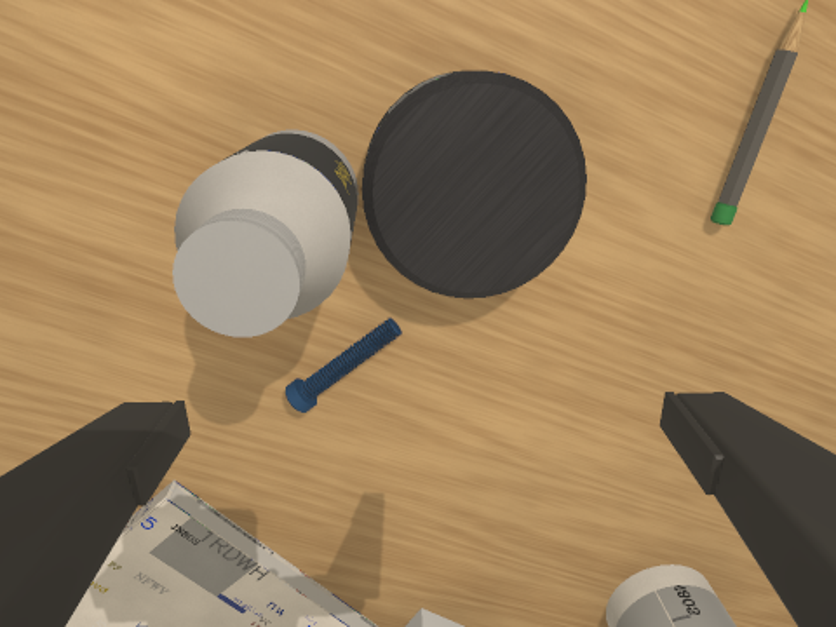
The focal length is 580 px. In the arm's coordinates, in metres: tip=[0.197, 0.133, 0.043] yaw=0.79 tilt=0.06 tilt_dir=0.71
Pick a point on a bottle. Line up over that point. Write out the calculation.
Bottle: at (265, 234)
Spot straight below the gripper: (400, 211)
Error right in the picture ≈ -0.034 m
Error up in the picture ≈ 0.013 m, after correcting for the viewing angle (in raw pixels, the point is below the landing spot)
Picture right, in the arm's axes = (cos(yaw), sin(yaw)) = (cos(0.79), sin(0.79)) = (0.704, 0.710)
Picture up, in the arm's axes = (-sin(yaw), cos(yaw)) = (-0.710, 0.704)
Move = error right × picture right + error up × picture up = -0.034 × (0.704, 0.710) + 0.013 × (-0.710, 0.704) = (-0.033, -0.015) m
Target = tip + move = (0.197, 0.133) + (-0.033, -0.015) = (0.164, 0.118) m
Length of the move = √((-0.033)² + (-0.015)²) = 0.036 m
Already lined up (within 0.02 m)? 0.036 ≥ 0.02, so no
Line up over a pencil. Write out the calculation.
Pencil: at (760, 121)
Spot straight below the gripper: (400, 211)
Error right in the picture ≈ 0.150 m
Error up in the picture ≈ 0.028 m
Picture right, in the arm's axes = (cos(yaw), sin(yaw)) = (cos(0.79), sin(0.79)) = (0.704, 0.710)
Picture up, in the arm's axes = (-sin(yaw), cos(yaw)) = (-0.710, 0.704)
Move = error right × picture right + error up × picture up = 0.150 × (0.704, 0.710) + 0.028 × (-0.710, 0.704) = (0.086, 0.126) m
Target = tip + move = (0.197, 0.133) + (0.086, 0.126) = (0.283, 0.259) m
Length of the move = √(0.086² + 0.126²) = 0.153 m
Already lined up (within 0.02 m)? 0.153 ≥ 0.02, so no
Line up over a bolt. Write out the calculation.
Bolt: at (340, 366)
Spot straight below the gripper: (400, 211)
Error right in the picture ≈ -0.029 m
Error up in the picture ≈ -0.075 m
Picture right, in the arm's axes = (cos(yaw), sin(yaw)) = (cos(0.79), sin(0.79)) = (0.704, 0.710)
Picture up, in the arm's axes = (-sin(yaw), cos(yaw)) = (-0.710, 0.704)
Move = error right × picture right + error up × picture up = -0.029 × (0.704, 0.710) + (-0.075) × (-0.710, 0.704) = (0.033, -0.073) m
Target = tip + move = (0.197, 0.133) + (0.033, -0.073) = (0.230, 0.060) m
Length of the move = √(0.033² + (-0.073)²) = 0.080 m
Already lined up (within 0.02 m)? 0.080 ≥ 0.02, so no
